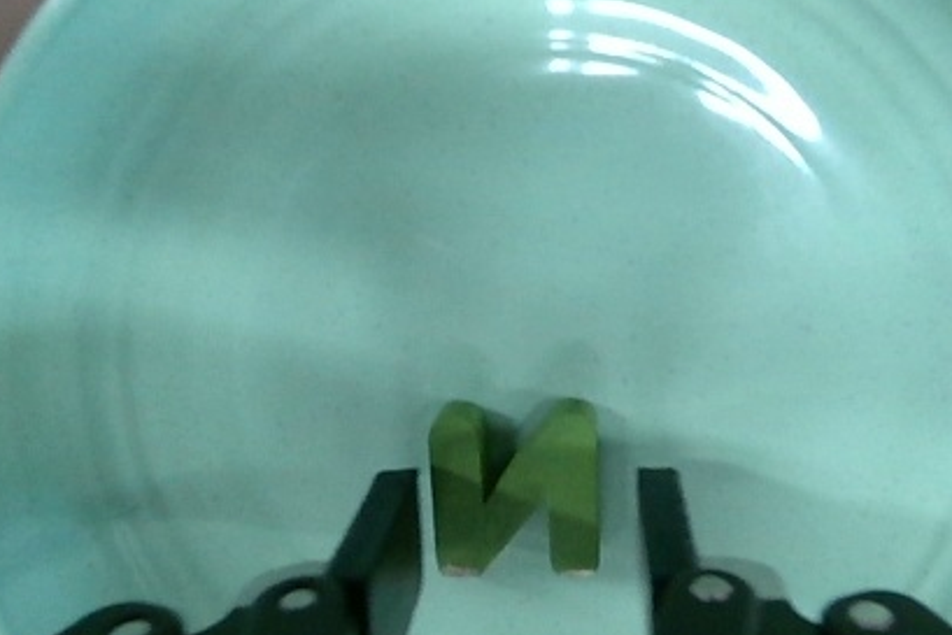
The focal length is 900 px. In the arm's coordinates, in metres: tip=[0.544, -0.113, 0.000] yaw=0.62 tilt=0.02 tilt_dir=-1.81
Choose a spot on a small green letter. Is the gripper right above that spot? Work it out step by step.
Small green letter: pixel (489, 498)
Where the gripper would land: (525, 517)
Gap right in the picture ≈ -0.005 m
Gap up in the picture ≈ 0.007 m
Picture right, in the arm's axes = (cos(yaw), sin(yaw)) = (cos(0.62), sin(0.62)) = (0.814, 0.581)
Picture up, in the arm's axes = (-sin(yaw), cos(yaw)) = (-0.581, 0.814)
Move = gap right × picture right + gap up × picture up = -0.005 × (0.814, 0.581) + 0.007 × (-0.581, 0.814) = (-0.008, 0.003) m
New position = tip + move = (0.544, -0.113) + (-0.008, 0.003) = (0.536, -0.110) m
Length of the move = √((-0.008)² + 0.003²) = 0.009 m
Lined up (within 0.02 m)? 0.009 < 0.02, so yes
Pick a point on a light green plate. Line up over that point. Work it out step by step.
Light green plate: pixel (520, 87)
Where the gripper would land: (525, 517)
Gap right in the picture ≈ 0.001 m
Gap up in the picture ≈ 0.078 m
Picture right, in the arm's axes = (cos(yaw), sin(yaw)) = (cos(0.62), sin(0.62)) = (0.814, 0.581)
Picture up, in the arm's axes = (-sin(yaw), cos(yaw)) = (-0.581, 0.814)
Move = gap right × picture right + gap up × picture up = 0.001 × (0.814, 0.581) + 0.078 × (-0.581, 0.814) = (-0.045, 0.064) m
New position = tip + move = (0.544, -0.113) + (-0.045, 0.064) = (0.499, -0.049) m
Length of the move = √((-0.045)² + 0.064²) = 0.078 m
Already lined up (within 0.02 m)? 0.078 ≥ 0.02, so no
